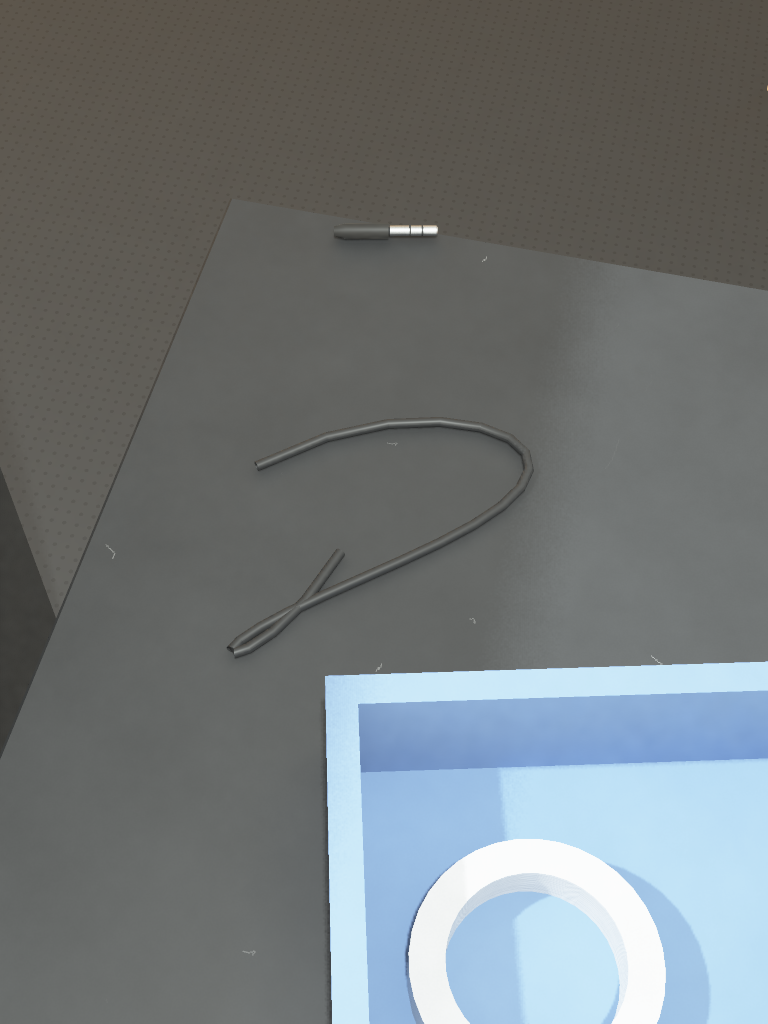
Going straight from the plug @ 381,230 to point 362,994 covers 0.473 m.
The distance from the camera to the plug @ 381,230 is 0.839 m.
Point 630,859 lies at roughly 0.627 m from the camera.
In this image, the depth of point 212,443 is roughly 0.758 m.
